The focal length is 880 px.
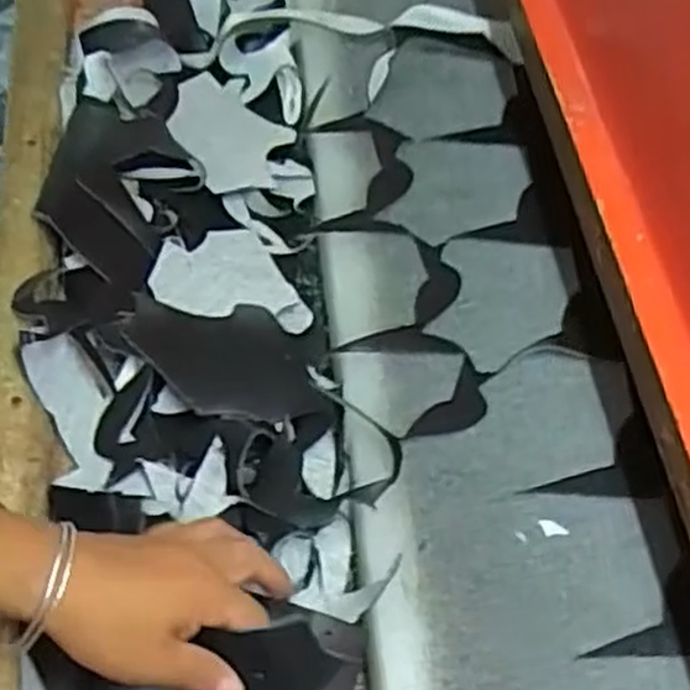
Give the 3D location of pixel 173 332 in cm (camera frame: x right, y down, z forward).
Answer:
(-12.0, -0.6, 61.6)

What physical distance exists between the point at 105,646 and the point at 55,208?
0.327 m

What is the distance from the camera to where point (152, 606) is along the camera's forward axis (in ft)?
1.281

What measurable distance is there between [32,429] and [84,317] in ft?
0.288

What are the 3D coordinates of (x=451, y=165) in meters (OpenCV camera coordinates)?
(0.081, -0.135, 0.742)

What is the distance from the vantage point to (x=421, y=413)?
1.905 feet

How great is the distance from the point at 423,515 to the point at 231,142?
35.7 centimetres

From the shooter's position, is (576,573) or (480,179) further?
(480,179)

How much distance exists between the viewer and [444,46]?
83.2 cm

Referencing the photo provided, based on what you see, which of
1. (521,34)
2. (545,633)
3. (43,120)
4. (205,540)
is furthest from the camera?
(521,34)

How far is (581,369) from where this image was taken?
2.072 ft

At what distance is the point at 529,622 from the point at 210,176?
411 millimetres

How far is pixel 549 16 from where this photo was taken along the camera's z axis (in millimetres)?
895

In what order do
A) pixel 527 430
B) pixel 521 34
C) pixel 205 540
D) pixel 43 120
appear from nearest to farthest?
pixel 205 540 < pixel 527 430 < pixel 43 120 < pixel 521 34

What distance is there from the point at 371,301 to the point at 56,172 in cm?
23.6

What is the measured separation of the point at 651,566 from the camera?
53.9 cm

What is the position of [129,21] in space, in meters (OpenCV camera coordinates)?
(-0.176, -0.252, 0.756)

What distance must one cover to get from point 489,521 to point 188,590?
8.55 inches

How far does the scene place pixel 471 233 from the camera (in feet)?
2.304

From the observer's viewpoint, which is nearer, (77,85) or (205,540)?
(205,540)

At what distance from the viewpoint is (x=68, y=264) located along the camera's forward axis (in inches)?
23.66

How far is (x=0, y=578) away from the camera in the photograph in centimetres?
36.3

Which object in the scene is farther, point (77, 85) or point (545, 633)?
point (77, 85)
